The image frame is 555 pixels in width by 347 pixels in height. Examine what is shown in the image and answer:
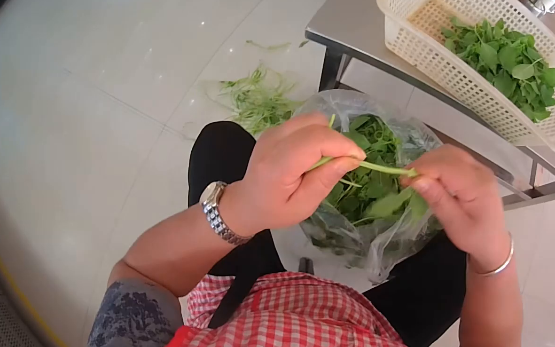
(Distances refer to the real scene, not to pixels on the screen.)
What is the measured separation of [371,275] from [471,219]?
12.16 inches

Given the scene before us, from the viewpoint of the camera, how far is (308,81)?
1.096 metres

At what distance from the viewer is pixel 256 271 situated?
0.470m

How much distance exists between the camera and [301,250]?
88.8 cm

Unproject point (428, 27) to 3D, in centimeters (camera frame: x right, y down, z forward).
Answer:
(28.1, -29.2, 45.8)

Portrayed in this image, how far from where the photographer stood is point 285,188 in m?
0.209

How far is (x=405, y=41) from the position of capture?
15.01 inches

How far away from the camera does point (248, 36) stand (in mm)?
1162

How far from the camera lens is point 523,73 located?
1.146 ft

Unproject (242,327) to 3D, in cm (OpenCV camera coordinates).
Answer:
(-3.9, 14.2, 24.2)

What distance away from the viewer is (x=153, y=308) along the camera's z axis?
0.233 m

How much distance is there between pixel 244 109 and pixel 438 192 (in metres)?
0.861

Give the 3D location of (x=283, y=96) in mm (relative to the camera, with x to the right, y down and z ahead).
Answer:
(18, -284, 1044)

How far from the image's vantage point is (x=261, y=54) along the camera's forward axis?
1.118 meters
